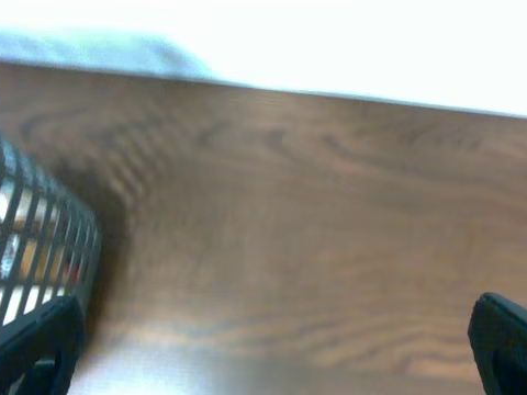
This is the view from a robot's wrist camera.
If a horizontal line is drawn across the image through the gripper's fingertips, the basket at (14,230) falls above it.
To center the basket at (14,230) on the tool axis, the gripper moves 18.7 cm to the left and 5.5 cm down.
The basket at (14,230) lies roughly 24.2 cm from the fingertips.
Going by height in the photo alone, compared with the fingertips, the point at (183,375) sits lower.
